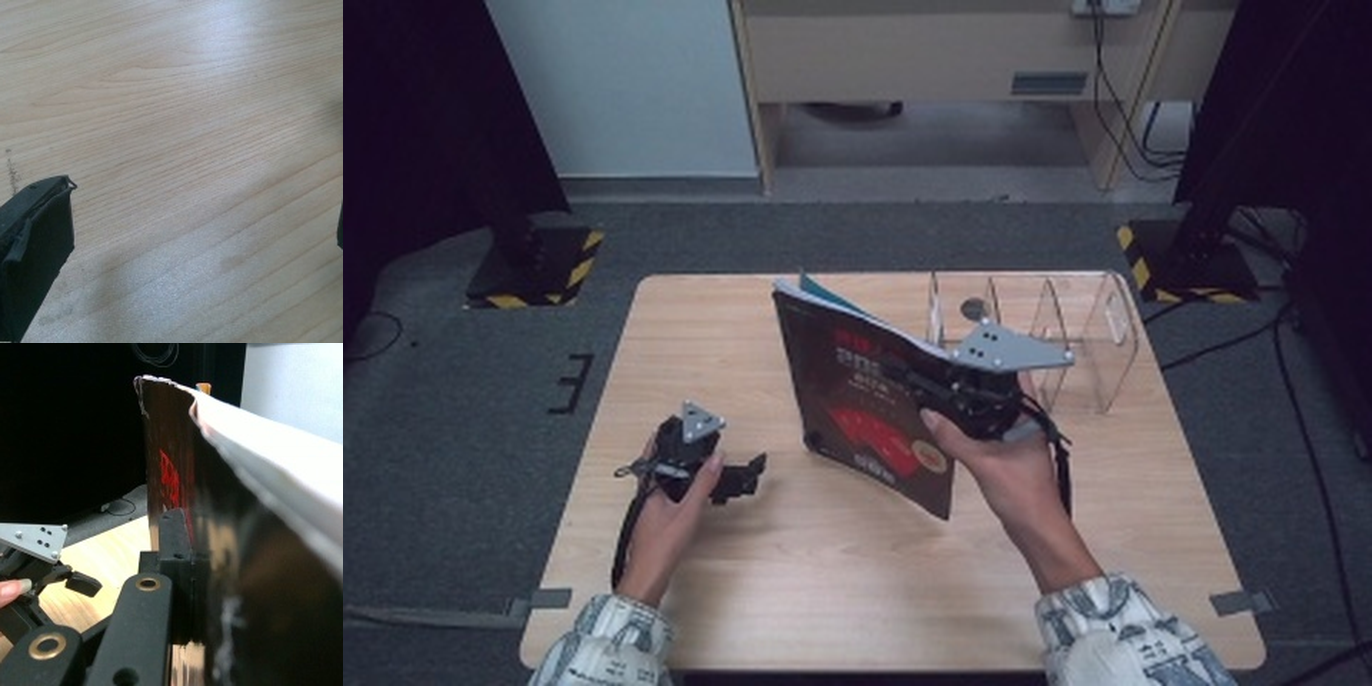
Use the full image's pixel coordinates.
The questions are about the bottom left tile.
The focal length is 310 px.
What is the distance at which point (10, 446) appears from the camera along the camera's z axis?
134.3cm

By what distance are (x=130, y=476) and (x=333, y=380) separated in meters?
1.13

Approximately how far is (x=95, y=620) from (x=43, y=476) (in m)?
1.27

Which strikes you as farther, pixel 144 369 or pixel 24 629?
pixel 144 369

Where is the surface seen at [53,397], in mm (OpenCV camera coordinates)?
(-524, -518, 1361)

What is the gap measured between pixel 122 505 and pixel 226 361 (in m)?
1.09

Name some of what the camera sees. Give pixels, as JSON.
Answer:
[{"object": "glossy cover", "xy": [233, 579]}]

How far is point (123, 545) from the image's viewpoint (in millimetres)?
545

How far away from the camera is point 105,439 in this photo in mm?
1619

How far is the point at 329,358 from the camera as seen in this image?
1316 millimetres

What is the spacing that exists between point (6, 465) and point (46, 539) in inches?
49.90

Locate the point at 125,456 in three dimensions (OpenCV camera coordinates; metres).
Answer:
(-0.265, -0.329, 1.763)

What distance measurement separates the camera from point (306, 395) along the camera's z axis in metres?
1.44

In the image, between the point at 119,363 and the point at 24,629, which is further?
the point at 119,363

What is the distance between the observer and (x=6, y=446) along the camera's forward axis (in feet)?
4.37

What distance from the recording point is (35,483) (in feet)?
4.91

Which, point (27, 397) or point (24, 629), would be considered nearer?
point (24, 629)

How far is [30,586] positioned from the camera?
30.1cm
